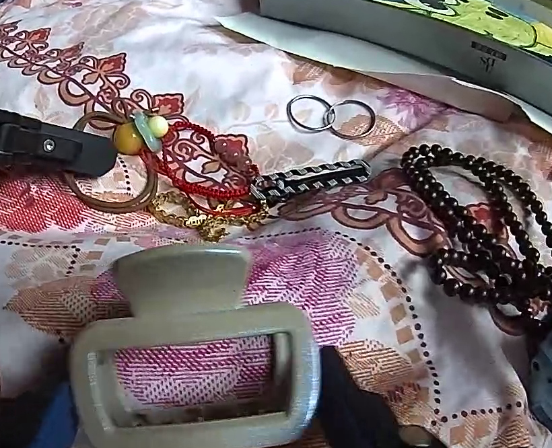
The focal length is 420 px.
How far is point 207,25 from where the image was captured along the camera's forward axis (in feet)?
0.957

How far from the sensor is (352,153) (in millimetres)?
233

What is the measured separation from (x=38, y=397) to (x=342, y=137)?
0.681 ft

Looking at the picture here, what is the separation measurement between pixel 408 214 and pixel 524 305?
5.8 cm

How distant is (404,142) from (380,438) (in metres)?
0.176

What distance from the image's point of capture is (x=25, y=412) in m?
0.071

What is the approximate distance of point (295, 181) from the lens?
0.659 feet

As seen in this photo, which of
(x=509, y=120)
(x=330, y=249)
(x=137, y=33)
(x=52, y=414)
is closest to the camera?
(x=52, y=414)

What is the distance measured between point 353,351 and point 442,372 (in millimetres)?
31

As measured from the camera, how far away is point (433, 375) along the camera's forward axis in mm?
119

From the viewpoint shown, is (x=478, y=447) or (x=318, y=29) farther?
(x=318, y=29)

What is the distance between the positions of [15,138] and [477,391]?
17.0 cm

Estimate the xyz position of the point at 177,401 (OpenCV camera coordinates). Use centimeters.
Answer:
(-2.7, 5.2, 11.1)

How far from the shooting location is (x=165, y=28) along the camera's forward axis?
0.272 m

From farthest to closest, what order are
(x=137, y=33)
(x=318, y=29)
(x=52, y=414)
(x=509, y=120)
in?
(x=318, y=29)
(x=137, y=33)
(x=509, y=120)
(x=52, y=414)

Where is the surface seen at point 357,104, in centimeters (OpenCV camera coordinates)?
(5.3, -7.5, 25.1)

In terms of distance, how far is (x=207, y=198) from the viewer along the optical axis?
0.668 ft

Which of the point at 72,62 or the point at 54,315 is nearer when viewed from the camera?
the point at 54,315

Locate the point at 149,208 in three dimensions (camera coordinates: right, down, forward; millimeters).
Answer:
(-60, -8, 193)

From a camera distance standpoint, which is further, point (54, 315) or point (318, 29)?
point (318, 29)

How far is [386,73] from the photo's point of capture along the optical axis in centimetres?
24.5

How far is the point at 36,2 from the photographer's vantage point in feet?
1.207

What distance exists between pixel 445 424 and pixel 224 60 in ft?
0.762
